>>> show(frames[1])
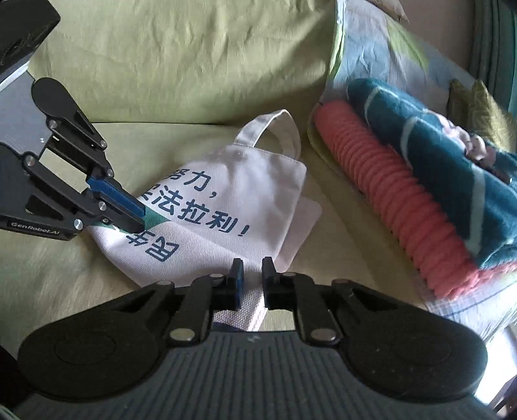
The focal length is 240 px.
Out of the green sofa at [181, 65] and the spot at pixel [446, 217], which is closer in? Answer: the spot at pixel [446, 217]
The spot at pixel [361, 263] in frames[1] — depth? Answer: approx. 25.5 cm
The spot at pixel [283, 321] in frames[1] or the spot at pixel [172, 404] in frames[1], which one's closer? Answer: the spot at pixel [172, 404] in frames[1]
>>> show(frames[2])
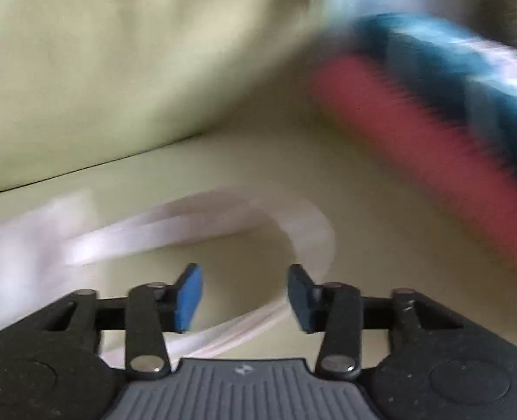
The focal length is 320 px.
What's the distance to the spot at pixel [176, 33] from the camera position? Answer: approx. 42.7 cm
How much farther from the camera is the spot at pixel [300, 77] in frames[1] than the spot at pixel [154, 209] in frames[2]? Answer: 11.8 cm
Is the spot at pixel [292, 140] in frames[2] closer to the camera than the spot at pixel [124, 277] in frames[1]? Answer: no
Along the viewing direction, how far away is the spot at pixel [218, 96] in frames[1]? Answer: approx. 53.2 cm
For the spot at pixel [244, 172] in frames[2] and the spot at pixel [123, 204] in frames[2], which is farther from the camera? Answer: the spot at pixel [244, 172] in frames[2]
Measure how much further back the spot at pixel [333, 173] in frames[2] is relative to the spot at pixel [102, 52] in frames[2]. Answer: approx. 10.4 cm
